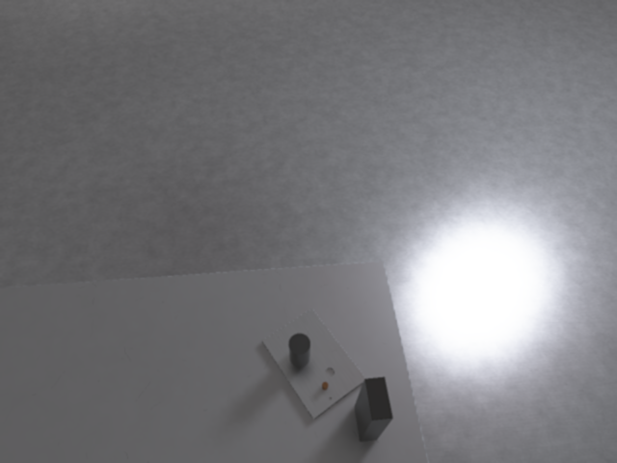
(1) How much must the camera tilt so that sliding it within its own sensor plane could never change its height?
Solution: 36°.
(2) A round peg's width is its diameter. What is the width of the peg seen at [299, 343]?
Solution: 4 cm.
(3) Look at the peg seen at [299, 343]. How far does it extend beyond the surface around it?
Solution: 7 cm.
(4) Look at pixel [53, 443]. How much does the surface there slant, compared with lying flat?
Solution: 0°.
